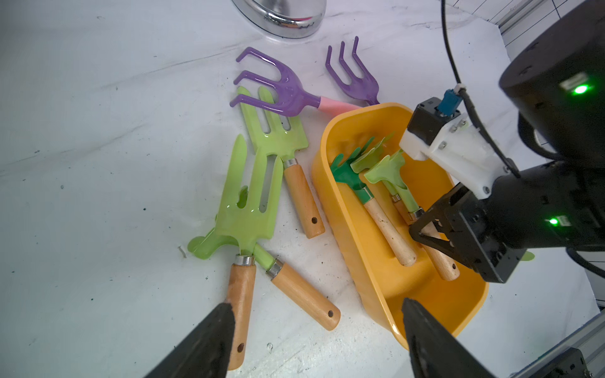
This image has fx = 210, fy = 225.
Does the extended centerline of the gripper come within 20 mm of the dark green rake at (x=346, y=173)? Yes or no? No
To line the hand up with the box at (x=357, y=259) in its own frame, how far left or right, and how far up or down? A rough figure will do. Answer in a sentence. To line the gripper up with the box at (x=357, y=259) in its own frame, it should move 45 mm right and 65 mm down.
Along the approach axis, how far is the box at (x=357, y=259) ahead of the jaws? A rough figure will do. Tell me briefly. 97 mm forward.
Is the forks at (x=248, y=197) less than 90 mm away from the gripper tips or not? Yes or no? No
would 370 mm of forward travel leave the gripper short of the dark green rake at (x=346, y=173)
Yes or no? No
